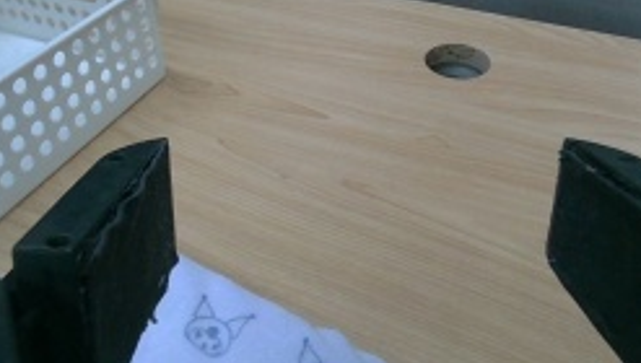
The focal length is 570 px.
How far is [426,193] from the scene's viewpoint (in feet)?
1.085

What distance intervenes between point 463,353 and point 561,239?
178 mm

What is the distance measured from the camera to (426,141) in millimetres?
363

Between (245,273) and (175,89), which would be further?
(175,89)

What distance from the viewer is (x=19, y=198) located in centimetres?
33.2

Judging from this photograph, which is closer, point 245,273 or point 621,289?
point 621,289

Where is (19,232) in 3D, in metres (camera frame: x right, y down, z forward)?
(-0.171, 0.029, 0.321)

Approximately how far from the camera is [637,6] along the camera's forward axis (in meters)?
1.611

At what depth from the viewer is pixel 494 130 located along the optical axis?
36.7cm

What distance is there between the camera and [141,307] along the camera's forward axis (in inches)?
3.29

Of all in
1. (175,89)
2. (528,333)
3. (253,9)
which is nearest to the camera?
(528,333)

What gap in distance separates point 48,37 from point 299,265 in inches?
12.50

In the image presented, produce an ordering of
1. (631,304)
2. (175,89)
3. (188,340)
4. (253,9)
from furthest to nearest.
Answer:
(253,9) → (175,89) → (188,340) → (631,304)

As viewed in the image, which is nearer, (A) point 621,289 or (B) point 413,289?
(A) point 621,289

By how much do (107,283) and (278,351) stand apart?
0.169 m

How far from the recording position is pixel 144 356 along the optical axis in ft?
0.773

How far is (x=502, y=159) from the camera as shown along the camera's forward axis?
348 mm

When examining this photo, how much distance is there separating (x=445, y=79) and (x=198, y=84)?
18.3 cm

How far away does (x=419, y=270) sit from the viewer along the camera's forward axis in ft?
0.958

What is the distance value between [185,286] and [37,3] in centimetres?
31.8

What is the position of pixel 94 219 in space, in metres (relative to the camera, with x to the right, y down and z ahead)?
(-0.028, 0.005, 0.071)

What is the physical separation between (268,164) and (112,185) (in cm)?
27.1

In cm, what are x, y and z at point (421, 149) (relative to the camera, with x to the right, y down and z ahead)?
(6.4, -2.1, 35.7)
